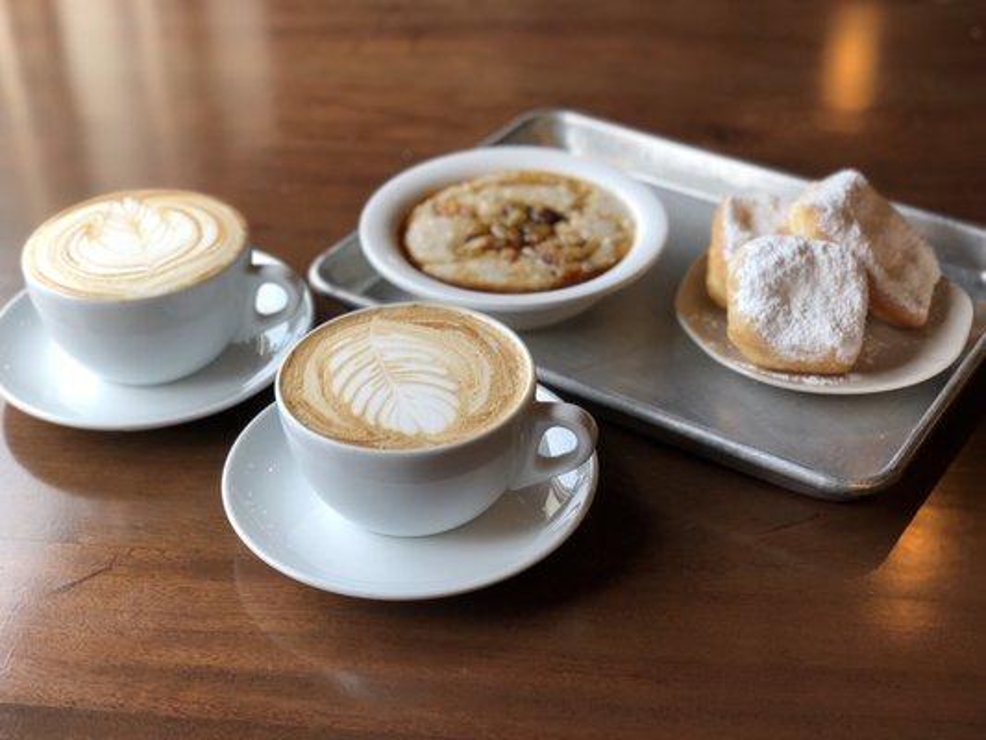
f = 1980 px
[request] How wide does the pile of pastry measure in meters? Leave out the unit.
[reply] 0.108
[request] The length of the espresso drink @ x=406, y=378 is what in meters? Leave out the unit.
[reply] 0.105
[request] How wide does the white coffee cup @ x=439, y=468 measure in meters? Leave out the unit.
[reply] 0.117
